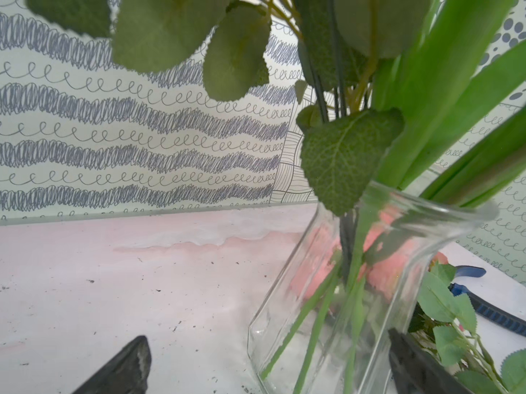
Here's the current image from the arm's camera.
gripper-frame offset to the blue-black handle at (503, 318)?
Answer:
right 30.7cm, down 17.5cm, forward 16.3cm
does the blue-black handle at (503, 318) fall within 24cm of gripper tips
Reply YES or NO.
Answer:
NO
